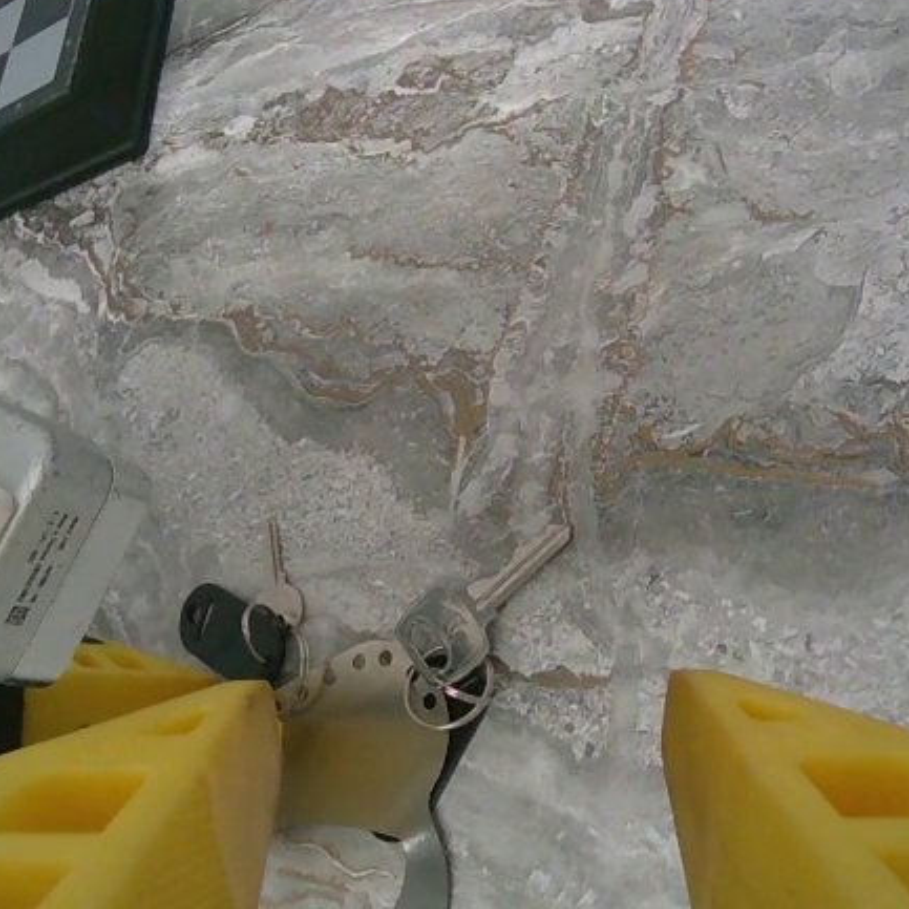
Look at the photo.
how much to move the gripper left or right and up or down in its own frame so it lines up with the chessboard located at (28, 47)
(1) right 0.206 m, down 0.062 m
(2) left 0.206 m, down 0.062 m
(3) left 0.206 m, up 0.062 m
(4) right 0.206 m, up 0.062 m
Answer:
3
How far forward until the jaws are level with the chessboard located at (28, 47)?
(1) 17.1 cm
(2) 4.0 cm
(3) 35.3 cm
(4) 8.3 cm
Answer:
3
